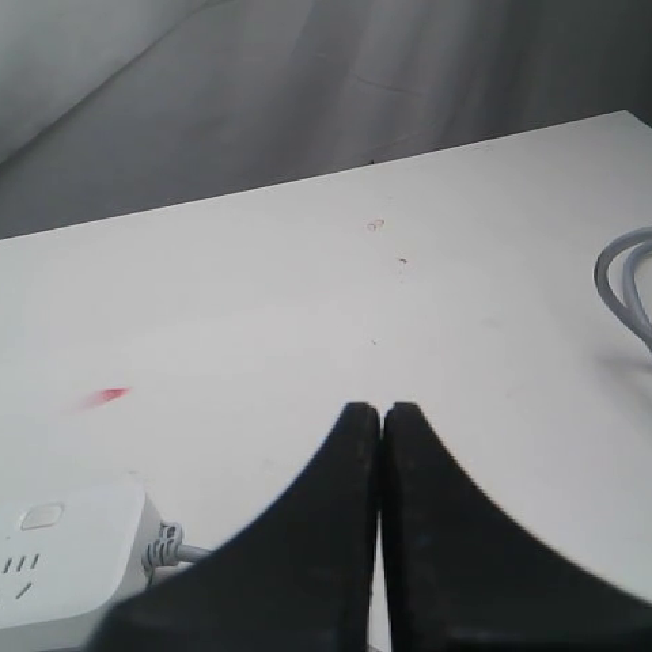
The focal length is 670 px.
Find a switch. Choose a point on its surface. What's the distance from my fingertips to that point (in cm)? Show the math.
Where the fingertips would meet: pixel (381, 488), depth ~ 12.0 cm
Switch: pixel (40, 516), depth ~ 32.1 cm
Forward = object depth - fingertip depth = 32.1 - 12.0 = 20.1 cm
Right of the fingertips ~ -15.9 cm
Down from the fingertips ~ 6.9 cm
Straight-line distance = sqrt(forward**2 + right**2 + down**2) = sqrt(20.1**2 + (-15.9)**2 + 6.9**2) = 26.5 cm
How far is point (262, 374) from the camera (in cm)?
42.8
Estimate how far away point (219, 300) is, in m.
0.510
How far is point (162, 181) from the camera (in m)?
0.939
